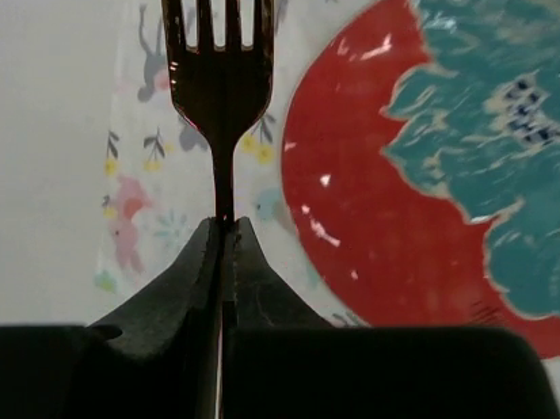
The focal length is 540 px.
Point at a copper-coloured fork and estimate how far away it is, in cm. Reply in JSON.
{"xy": [221, 86], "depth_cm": 13.1}
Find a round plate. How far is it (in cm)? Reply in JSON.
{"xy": [480, 160], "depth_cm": 30.0}
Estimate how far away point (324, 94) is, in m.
0.327
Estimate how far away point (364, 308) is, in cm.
32.5
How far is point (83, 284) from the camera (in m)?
0.463
